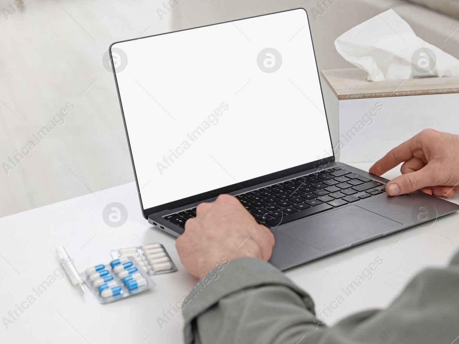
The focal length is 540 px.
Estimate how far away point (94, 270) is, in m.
0.62
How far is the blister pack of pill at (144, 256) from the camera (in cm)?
65.9
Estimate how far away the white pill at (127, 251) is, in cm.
66.9
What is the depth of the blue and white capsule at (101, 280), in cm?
60.6
